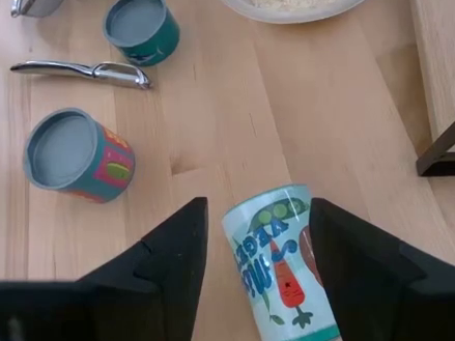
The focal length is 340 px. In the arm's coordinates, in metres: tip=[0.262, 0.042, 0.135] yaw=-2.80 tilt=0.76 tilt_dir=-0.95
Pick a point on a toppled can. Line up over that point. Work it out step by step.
Toppled can: at (279, 265)
Where the gripper would land: (289, 245)
Error right in the picture ≈ -0.006 m
Error up in the picture ≈ -0.011 m
Picture right, in the arm's axes = (cos(yaw), sin(yaw)) = (cos(-2.80), sin(-2.80)) = (-0.942, -0.335)
Picture up, in the arm's axes = (-sin(yaw), cos(yaw)) = (0.335, -0.942)
Move = error right × picture right + error up × picture up = -0.006 × (-0.942, -0.335) + (-0.011) × (0.335, -0.942) = (0.002, 0.012) m
New position = tip + move = (0.262, 0.042) + (0.002, 0.012) = (0.264, 0.054) m
Distance to move = √(0.002² + 0.012²) = 0.012 m
Lined up already (within 0.02 m)? 0.012 < 0.02, so yes
